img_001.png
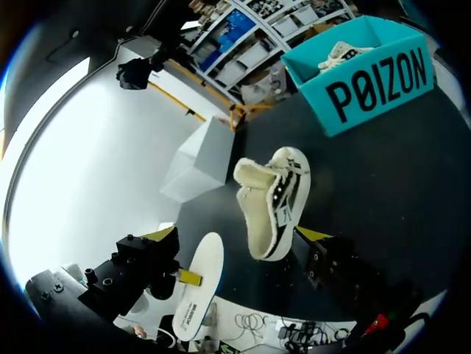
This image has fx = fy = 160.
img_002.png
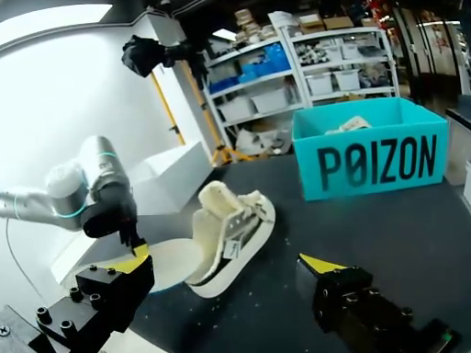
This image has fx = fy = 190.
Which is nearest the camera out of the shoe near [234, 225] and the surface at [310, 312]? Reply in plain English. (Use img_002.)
Of the shoe near [234, 225] and the surface at [310, 312], the camera is closer to the surface at [310, 312].

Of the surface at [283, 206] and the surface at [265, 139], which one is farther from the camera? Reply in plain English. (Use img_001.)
Seen from the camera, of the surface at [265, 139] and the surface at [283, 206] the further one is the surface at [265, 139].

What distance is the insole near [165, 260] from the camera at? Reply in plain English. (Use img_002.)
The camera is separated from the insole near [165, 260] by 293 mm.

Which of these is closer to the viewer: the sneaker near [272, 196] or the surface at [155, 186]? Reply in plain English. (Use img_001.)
Of the sneaker near [272, 196] and the surface at [155, 186], nearest the camera position is the sneaker near [272, 196].

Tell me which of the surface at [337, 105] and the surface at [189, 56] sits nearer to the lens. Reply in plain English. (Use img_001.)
Depth-wise, of the surface at [337, 105] and the surface at [189, 56], the nearer is the surface at [337, 105].

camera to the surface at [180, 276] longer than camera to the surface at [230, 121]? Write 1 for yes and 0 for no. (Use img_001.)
0

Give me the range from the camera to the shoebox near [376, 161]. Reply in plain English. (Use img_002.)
The shoebox near [376, 161] is at a depth of 330 mm.

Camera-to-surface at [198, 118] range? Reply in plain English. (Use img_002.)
The surface at [198, 118] has a depth from the camera of 2455 mm.

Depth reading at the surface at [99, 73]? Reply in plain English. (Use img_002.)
Along the camera's viewing axis, the surface at [99, 73] is 1422 mm out.

